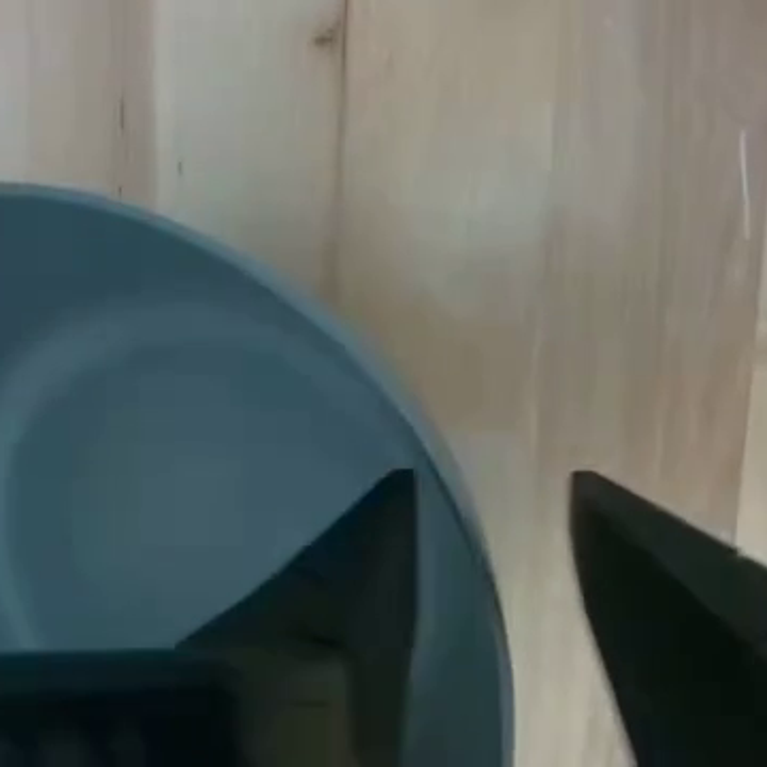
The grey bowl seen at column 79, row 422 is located 105 mm from the end effector's fingertips.
